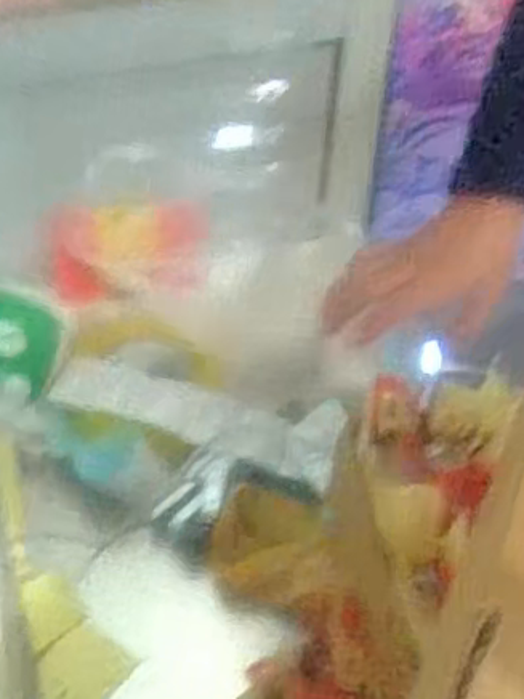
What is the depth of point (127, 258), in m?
0.808
